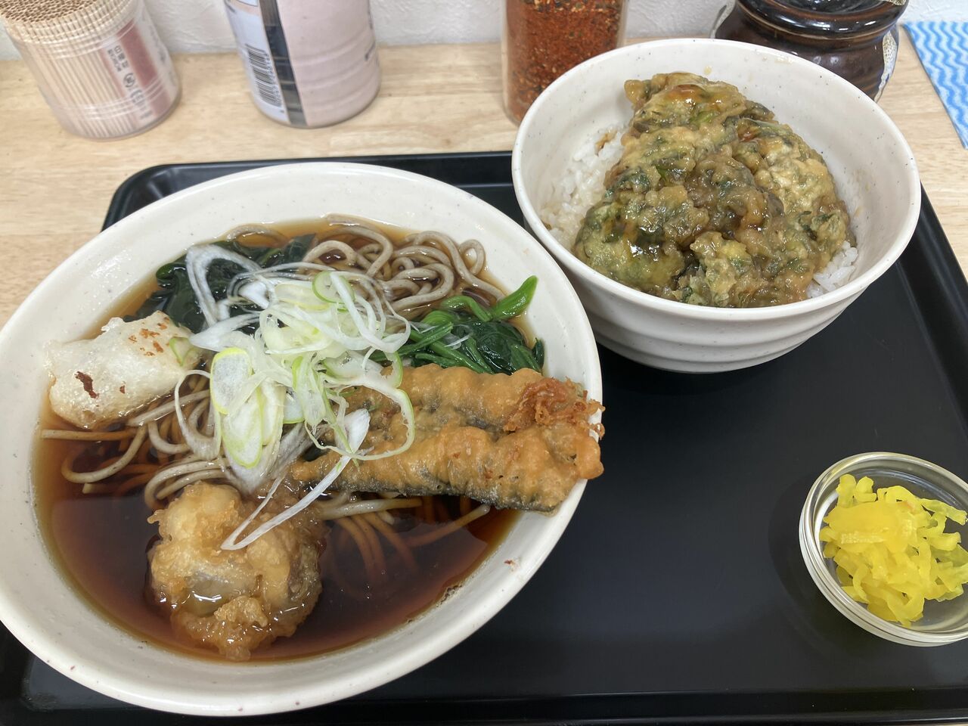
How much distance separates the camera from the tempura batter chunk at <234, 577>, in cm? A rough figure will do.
Approximately 26 cm.
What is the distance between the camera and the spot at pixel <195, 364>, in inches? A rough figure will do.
Approximately 12 in.
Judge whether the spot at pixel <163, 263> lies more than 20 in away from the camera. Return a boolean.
False
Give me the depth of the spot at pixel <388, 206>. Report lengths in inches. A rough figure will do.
Approximately 13 in.
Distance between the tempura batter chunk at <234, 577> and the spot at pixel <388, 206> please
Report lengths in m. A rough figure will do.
Approximately 0.16 m.
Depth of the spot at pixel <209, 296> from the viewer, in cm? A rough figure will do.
Approximately 32 cm.
